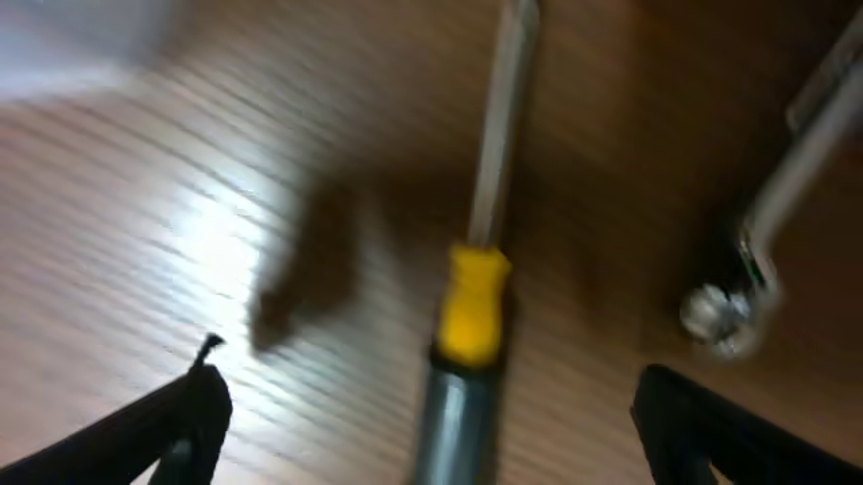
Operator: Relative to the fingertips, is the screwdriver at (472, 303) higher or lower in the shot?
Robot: Higher.
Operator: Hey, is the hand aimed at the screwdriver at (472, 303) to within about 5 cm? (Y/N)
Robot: Y.
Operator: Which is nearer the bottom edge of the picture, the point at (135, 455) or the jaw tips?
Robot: The point at (135, 455).
